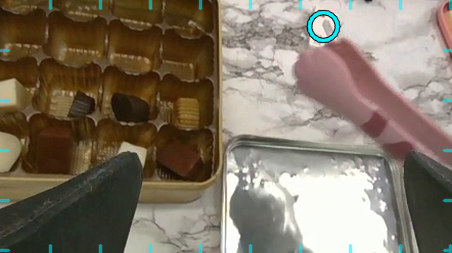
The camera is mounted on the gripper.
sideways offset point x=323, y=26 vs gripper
Right by 0.043 metres

